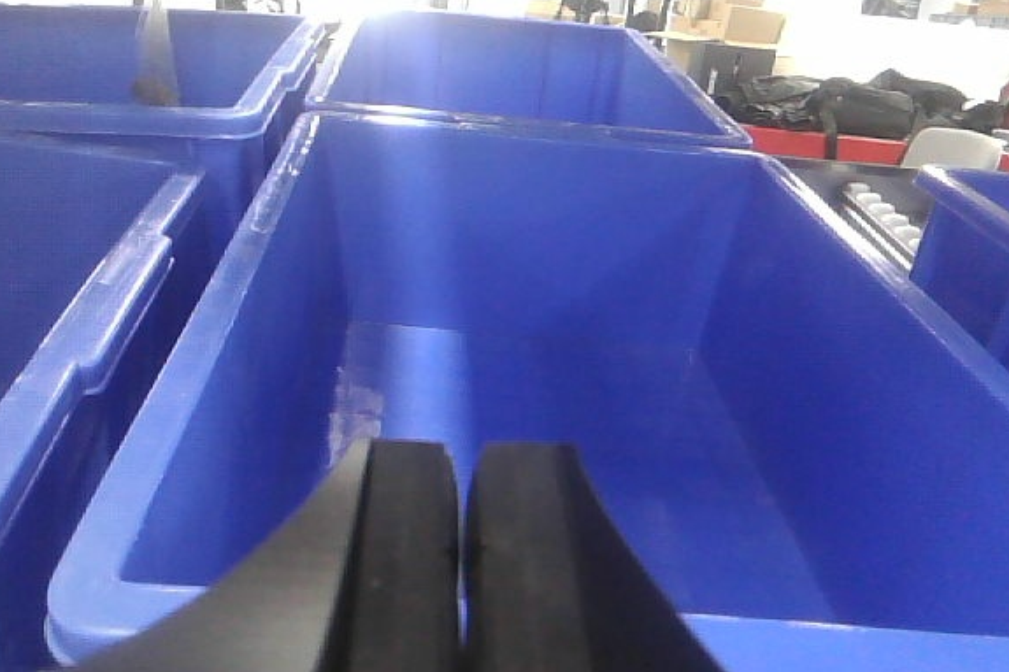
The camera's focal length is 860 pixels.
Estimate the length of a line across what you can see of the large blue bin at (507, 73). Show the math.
Real size ~ 34.2 cm
Endpoints: (327, 58), (701, 90)
Apparent size = sqrt((701 - 327)**2 + (90 - 58)**2) = 375 px
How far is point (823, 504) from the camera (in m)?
0.481
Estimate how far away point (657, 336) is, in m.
0.681
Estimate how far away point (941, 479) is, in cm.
39.0
